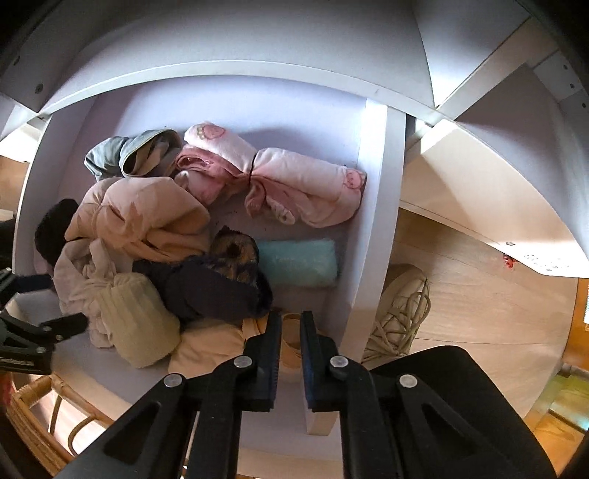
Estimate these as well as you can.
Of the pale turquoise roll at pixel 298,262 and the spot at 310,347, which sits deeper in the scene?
pale turquoise roll at pixel 298,262
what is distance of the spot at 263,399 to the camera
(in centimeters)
6.6
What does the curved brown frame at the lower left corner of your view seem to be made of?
Wicker or rattan
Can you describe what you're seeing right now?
I'm looking down into an open white drawer holding rolled and bundled fabric items in pink, beige, black, grey and turquoise, with dark gripper fingers in front and a beige lace-up shoe on the wooden floor to the right.
